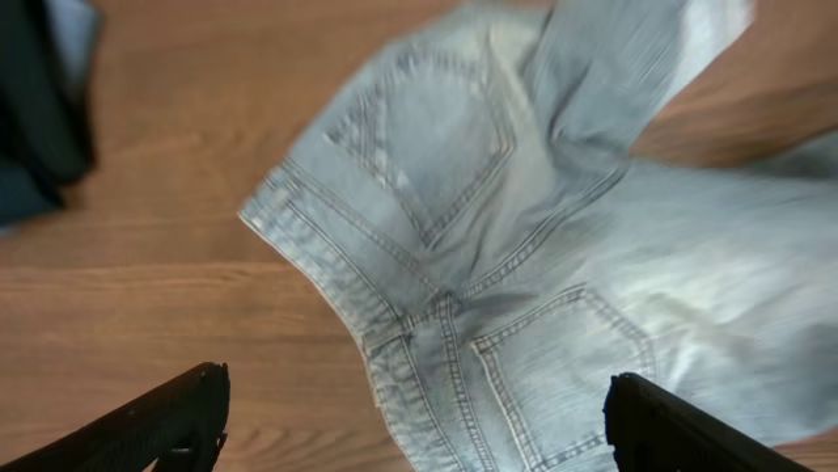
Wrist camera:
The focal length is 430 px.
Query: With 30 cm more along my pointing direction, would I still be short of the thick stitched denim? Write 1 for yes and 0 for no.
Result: 0
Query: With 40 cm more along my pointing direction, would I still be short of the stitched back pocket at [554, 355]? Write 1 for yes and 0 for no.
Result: 0
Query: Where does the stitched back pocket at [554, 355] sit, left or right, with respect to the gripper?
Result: right
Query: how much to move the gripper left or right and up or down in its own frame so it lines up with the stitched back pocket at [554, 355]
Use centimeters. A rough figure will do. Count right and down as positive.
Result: +11, +16
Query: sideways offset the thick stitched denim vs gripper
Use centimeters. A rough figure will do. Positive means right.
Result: +9
